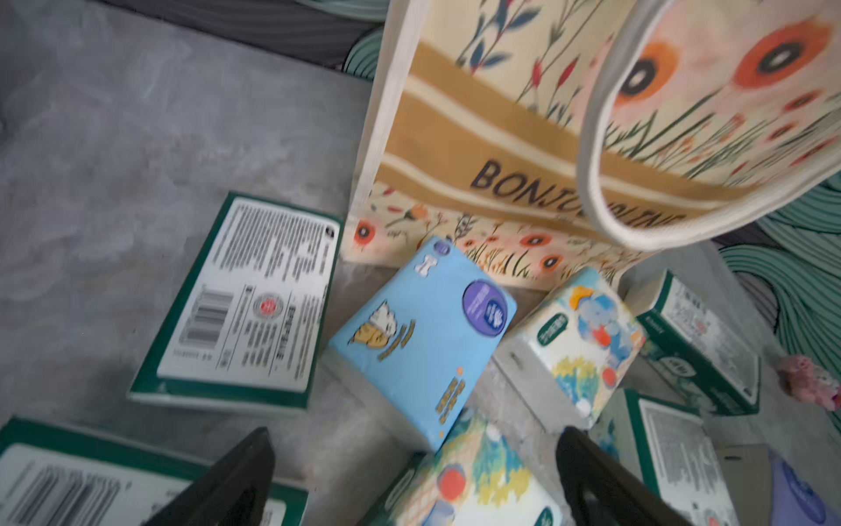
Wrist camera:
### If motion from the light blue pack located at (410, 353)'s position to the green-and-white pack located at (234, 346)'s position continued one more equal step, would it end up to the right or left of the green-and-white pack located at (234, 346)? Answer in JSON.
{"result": "left"}

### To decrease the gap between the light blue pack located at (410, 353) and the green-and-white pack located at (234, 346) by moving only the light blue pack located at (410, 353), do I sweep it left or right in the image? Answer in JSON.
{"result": "left"}

